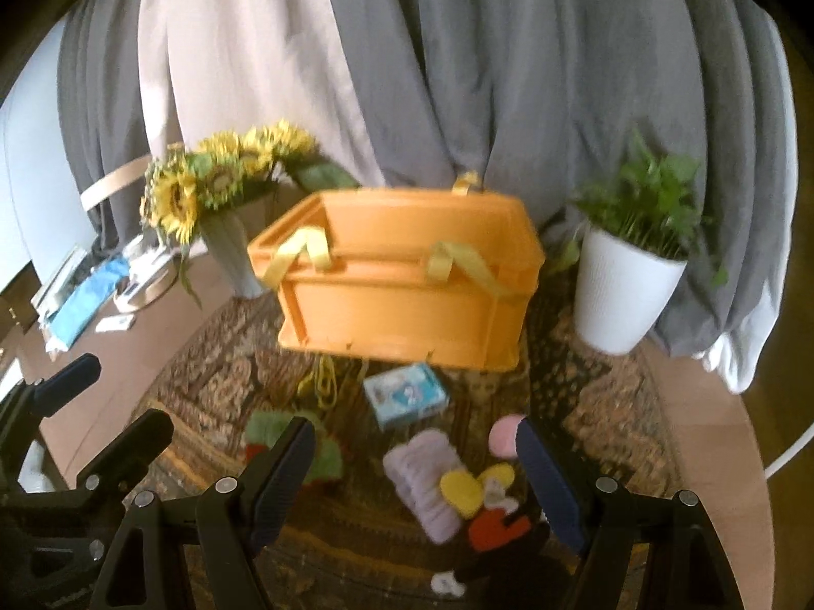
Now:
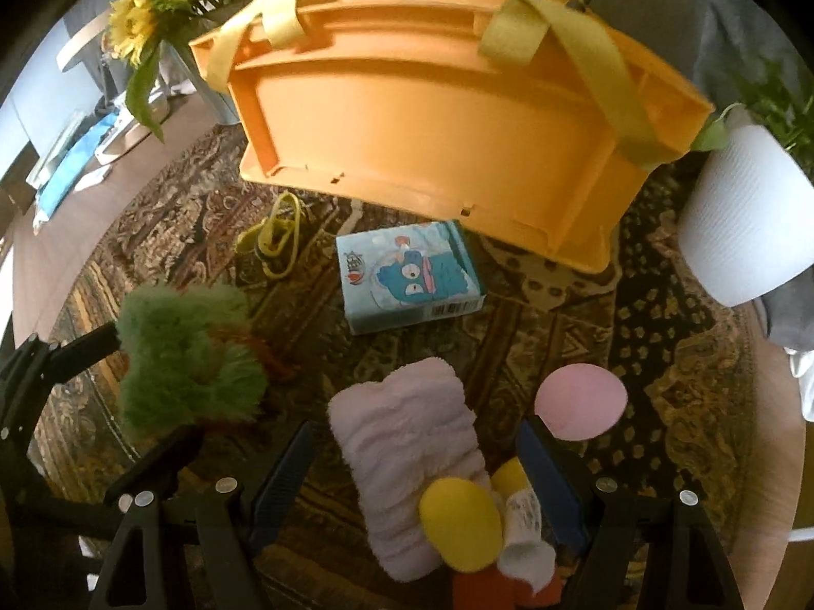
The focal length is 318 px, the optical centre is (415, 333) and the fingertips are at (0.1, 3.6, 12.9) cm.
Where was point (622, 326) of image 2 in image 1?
[536, 393]
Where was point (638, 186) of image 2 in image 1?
[521, 313]
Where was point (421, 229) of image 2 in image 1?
[408, 369]
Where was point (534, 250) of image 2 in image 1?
[472, 367]
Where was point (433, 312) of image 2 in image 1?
[423, 412]
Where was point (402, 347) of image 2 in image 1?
[410, 433]
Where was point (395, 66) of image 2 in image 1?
[381, 283]
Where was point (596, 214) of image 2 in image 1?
[501, 338]
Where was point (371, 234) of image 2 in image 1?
[382, 376]
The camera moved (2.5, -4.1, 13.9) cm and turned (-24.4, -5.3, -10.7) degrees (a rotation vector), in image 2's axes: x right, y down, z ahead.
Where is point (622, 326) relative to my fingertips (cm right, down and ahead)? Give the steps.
Same point in image 1: (536, 393)
Lens distortion: too large to triangulate
Depth by eye ≈ 17.5 cm
Right of the camera ≈ 13.5 cm
Down from the camera ≈ -0.4 cm
Offset = (right, down, depth) − fingertips = (13.5, -0.4, 17.5) − (0.1, 3.6, 12.9) = (13.4, -4.0, 4.6) cm
Is that point where the fingertips would close? no
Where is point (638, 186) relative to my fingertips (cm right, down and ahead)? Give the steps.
Same point in image 1: (521, 313)
Lens distortion: too large to triangulate
Depth by eye ≈ 13.2 cm
Right of the camera ≈ 12.5 cm
Down from the camera ≈ -8.3 cm
Offset = (right, down, depth) − fingertips = (12.5, -8.3, 13.2) − (0.1, 3.6, 12.9) = (12.4, -11.9, 0.3) cm
Is that point where the fingertips would close? no
